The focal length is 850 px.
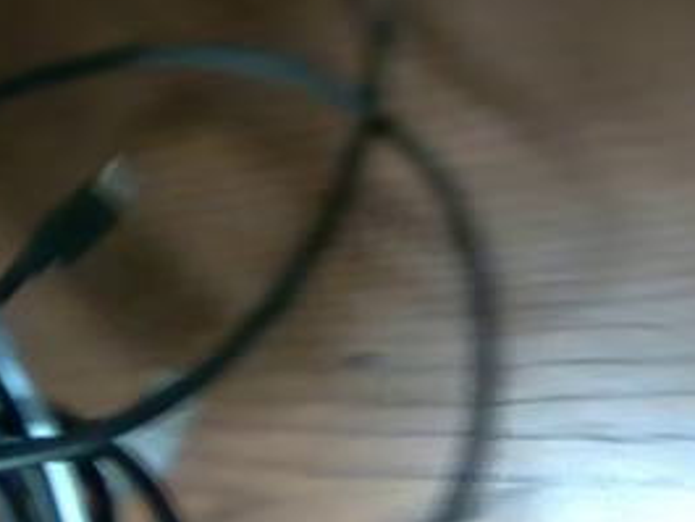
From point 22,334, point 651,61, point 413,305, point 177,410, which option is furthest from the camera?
point 22,334

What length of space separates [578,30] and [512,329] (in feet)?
0.233

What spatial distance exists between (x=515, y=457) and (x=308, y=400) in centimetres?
5.9

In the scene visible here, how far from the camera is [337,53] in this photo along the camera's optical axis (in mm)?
215

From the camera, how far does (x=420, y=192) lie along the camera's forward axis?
0.210 metres

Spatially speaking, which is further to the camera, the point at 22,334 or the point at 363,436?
the point at 22,334

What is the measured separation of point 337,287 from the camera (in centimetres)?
22.5

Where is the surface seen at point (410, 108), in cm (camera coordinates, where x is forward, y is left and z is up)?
(20.9, -1.6, 3.6)

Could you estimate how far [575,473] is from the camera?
0.203m

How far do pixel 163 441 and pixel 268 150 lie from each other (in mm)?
94

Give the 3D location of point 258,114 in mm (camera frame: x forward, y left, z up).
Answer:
(227, 22, 37)

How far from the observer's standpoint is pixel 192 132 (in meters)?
0.237

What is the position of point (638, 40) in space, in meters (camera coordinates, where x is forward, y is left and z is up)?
(0.183, -0.064, 0.048)

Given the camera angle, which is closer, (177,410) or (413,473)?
(413,473)

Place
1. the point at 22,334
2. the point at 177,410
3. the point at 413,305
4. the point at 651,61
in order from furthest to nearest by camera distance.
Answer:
the point at 22,334
the point at 177,410
the point at 413,305
the point at 651,61

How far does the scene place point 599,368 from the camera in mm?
197

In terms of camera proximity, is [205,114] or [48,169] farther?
[48,169]

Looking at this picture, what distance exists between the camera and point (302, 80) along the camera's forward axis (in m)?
0.220

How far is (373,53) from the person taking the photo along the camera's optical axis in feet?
0.691

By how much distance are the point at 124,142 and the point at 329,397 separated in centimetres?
9.0

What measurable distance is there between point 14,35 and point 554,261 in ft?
0.542

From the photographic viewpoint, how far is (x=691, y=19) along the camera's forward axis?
0.177 m

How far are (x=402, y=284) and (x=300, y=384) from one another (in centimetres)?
4.2
